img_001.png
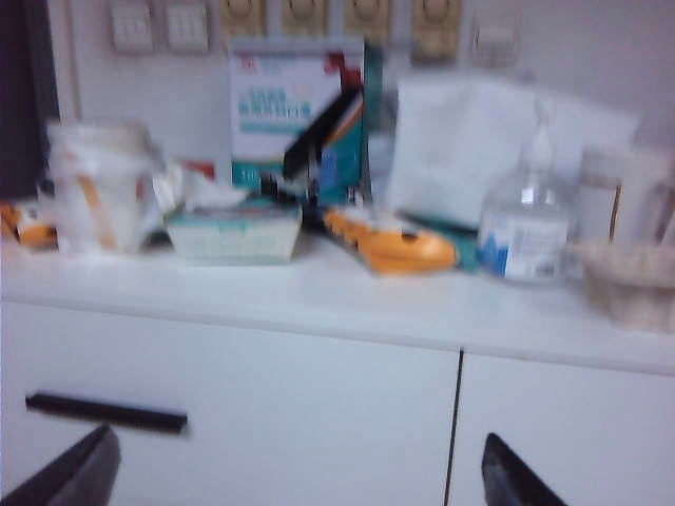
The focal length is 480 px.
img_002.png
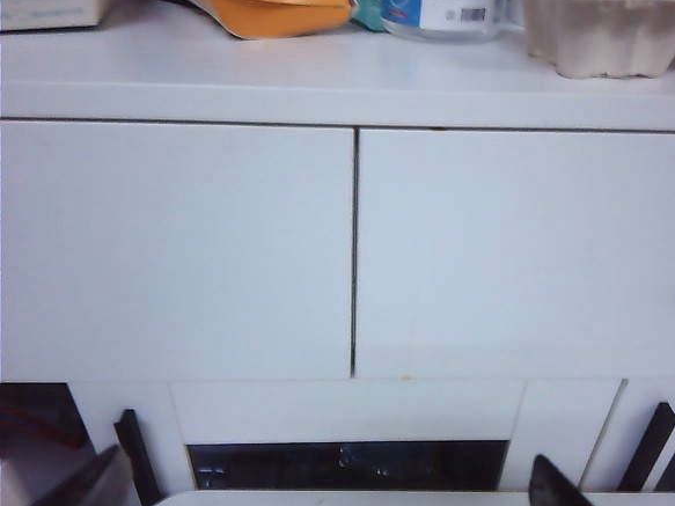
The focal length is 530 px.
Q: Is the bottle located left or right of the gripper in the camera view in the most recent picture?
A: right
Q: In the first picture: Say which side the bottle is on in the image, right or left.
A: right
